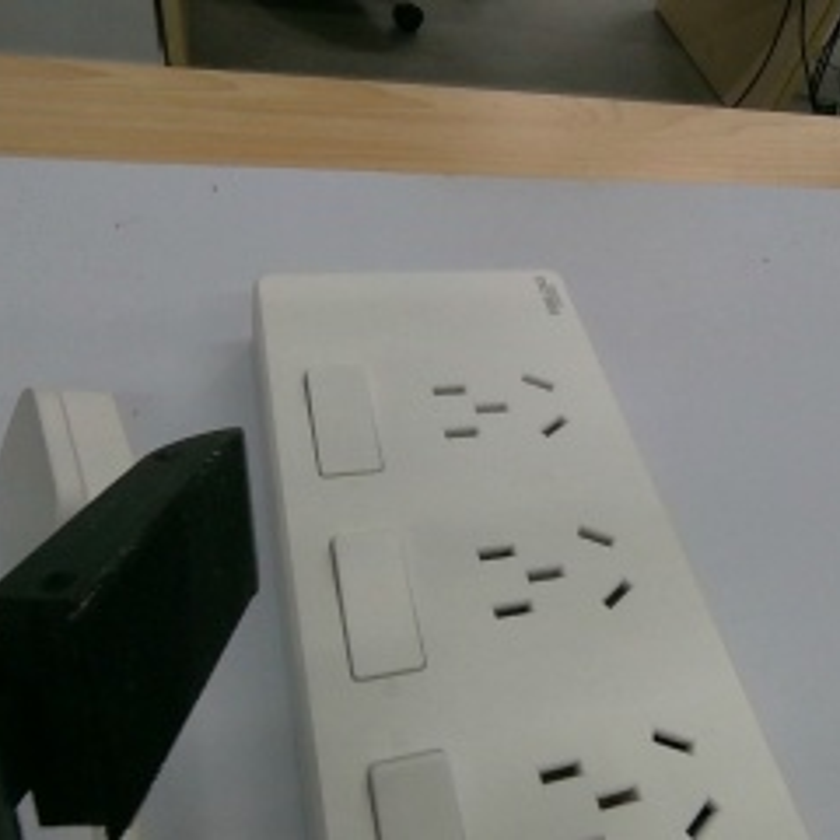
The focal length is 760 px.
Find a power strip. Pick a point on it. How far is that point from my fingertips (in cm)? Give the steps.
Where the fingertips would meet: pixel (544, 470), depth ≈ 11.4 cm
Power strip: pixel (526, 708), depth ≈ 14.1 cm
Forward = object depth - fingertip depth = 14.1 - 11.4 = 2.7 cm
Right of the fingertips ≈ -0.1 cm
Down from the fingertips ≈ 4.6 cm
Total distance = √(forward² + right² + down²) = √(2.7² + (-0.1)² + 4.6²) = 5.3 cm
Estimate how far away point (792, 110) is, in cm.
162.5
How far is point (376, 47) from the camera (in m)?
1.578
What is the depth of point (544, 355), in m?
0.199
